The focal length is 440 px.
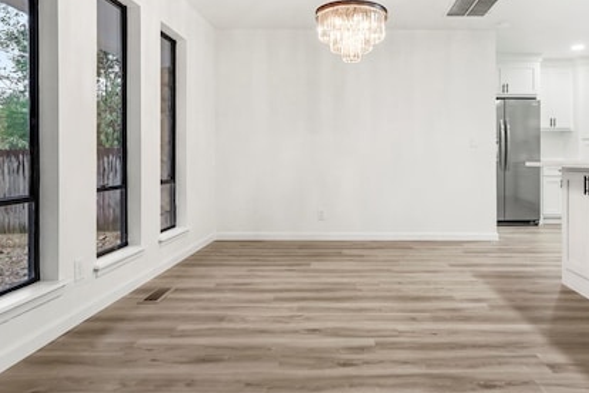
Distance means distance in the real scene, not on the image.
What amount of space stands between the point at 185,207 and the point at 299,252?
4.32ft

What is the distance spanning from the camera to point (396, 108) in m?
5.47

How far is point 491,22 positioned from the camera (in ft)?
16.2

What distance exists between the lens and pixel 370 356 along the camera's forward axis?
2.22 meters

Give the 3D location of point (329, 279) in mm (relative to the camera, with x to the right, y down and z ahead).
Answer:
(314, 704, 3748)

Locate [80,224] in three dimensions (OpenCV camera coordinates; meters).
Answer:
(-1.31, 0.16, 2.94)

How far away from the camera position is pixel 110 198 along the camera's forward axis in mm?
3617

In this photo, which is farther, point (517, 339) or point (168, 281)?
point (168, 281)

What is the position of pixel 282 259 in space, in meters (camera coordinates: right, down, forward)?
(-0.10, 0.64, 4.58)

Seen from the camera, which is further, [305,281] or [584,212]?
[305,281]

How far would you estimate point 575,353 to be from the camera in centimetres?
210

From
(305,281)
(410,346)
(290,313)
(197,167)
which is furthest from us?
(197,167)

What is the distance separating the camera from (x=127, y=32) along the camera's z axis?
377 centimetres

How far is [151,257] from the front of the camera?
4020 millimetres

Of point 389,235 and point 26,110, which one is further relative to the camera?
point 389,235

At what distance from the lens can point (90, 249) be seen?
121 inches

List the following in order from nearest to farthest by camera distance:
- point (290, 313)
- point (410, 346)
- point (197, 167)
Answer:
1. point (410, 346)
2. point (290, 313)
3. point (197, 167)

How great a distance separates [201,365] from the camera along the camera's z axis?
2248mm

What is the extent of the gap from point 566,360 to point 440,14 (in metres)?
3.99

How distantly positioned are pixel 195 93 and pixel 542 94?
18.0 feet

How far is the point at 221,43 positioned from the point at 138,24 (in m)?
2.07

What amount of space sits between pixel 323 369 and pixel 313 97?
13.3 ft

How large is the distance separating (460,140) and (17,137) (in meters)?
4.61
